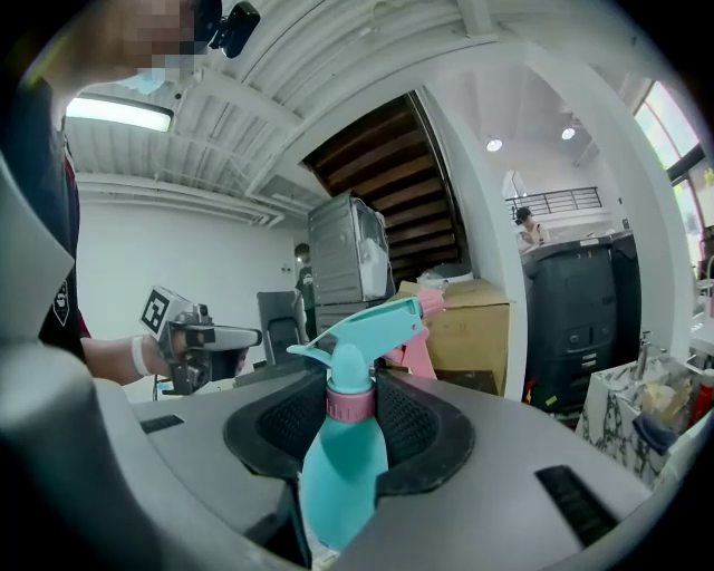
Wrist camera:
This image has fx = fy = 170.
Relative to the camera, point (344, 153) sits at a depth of 1.49 m.
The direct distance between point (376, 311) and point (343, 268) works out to 1.12 m.
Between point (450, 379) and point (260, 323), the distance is 2.26 m.
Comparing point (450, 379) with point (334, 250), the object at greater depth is point (334, 250).
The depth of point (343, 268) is 1.21 m.
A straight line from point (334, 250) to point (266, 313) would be 1.52 m long.
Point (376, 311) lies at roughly 0.11 m from the camera.
